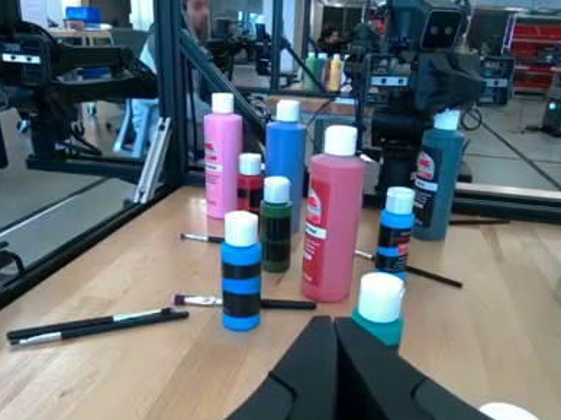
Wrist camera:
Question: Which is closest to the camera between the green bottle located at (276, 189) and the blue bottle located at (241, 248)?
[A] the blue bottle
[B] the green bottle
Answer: A

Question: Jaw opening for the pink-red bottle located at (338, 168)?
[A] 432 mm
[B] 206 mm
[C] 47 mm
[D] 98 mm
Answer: C

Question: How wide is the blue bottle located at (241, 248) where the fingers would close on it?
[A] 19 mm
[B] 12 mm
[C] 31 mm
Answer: C

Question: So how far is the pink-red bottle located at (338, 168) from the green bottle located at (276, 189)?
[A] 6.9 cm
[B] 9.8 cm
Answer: B

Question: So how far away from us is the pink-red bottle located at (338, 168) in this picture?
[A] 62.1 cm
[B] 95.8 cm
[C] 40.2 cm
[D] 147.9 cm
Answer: C

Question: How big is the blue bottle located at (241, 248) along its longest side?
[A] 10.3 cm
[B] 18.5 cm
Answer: A

